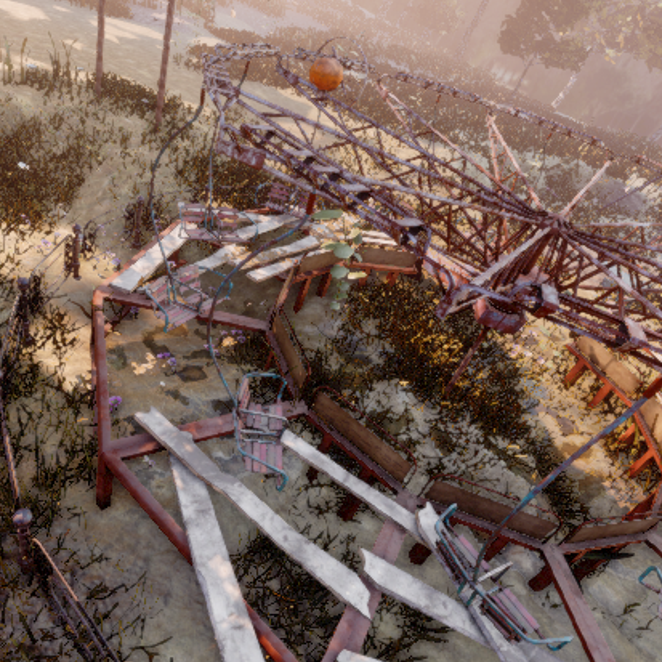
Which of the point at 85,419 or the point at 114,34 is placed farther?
the point at 114,34

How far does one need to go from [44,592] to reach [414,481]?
5377mm

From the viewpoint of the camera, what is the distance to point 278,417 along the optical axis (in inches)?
201

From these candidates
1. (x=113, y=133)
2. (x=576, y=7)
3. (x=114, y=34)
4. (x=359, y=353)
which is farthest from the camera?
(x=576, y=7)

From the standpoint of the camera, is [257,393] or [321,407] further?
[257,393]

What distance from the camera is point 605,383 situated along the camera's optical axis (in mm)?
10997

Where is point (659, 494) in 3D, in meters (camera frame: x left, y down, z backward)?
(-4.78, 2.45, -7.87)

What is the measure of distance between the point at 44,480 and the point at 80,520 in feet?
2.03

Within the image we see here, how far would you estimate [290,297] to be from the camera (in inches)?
422

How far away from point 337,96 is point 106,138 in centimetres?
1460

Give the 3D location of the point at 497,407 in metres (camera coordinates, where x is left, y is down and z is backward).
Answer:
(-2.78, 1.35, -8.92)

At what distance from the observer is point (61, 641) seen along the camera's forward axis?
3.91m

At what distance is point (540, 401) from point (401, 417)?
3.25 m

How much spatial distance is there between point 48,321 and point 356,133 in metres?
16.2

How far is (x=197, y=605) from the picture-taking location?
16.5 ft

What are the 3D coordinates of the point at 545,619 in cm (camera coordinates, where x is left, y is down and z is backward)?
(-284, 388, -682)

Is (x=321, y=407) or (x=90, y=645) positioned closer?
(x=90, y=645)

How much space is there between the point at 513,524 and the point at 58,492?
5314 millimetres

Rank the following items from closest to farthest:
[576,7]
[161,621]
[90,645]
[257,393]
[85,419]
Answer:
[90,645], [161,621], [85,419], [257,393], [576,7]

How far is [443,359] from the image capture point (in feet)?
32.2

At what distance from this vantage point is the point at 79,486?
18.8 ft

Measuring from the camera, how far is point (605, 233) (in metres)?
23.5

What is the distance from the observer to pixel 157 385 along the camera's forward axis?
7.58 metres
